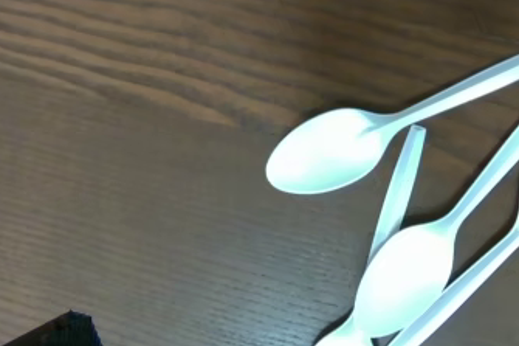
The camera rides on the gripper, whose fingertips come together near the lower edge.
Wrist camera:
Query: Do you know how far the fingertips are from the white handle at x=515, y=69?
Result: 20.2 centimetres.
